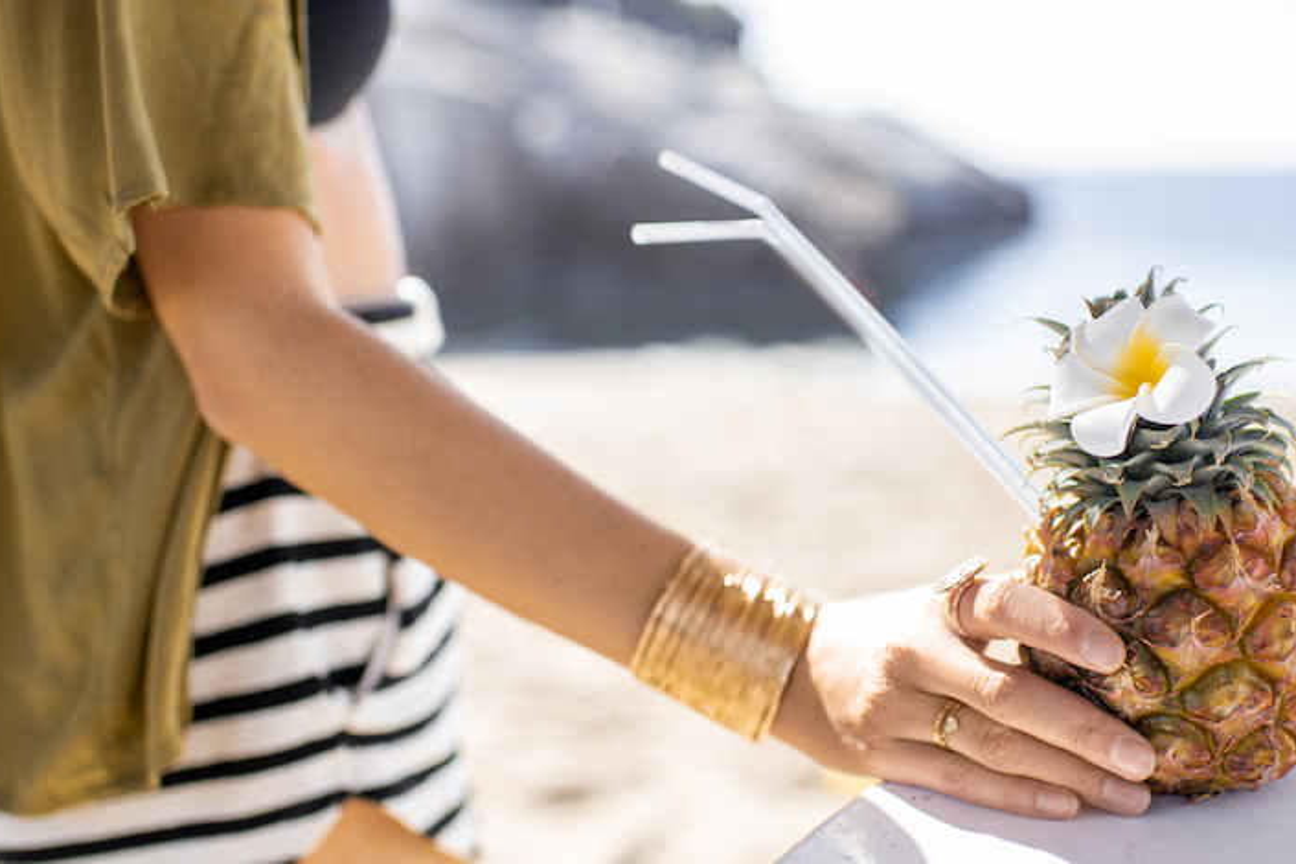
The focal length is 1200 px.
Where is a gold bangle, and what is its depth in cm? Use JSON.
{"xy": [725, 640], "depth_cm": 41.9}
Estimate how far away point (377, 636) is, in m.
0.503
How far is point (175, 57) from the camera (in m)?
0.385
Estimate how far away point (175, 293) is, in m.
0.396
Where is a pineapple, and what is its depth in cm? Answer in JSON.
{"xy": [1201, 583], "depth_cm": 36.1}
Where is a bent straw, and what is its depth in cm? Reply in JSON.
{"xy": [839, 302], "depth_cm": 41.7}
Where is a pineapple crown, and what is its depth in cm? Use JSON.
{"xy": [1164, 449], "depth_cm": 36.7}
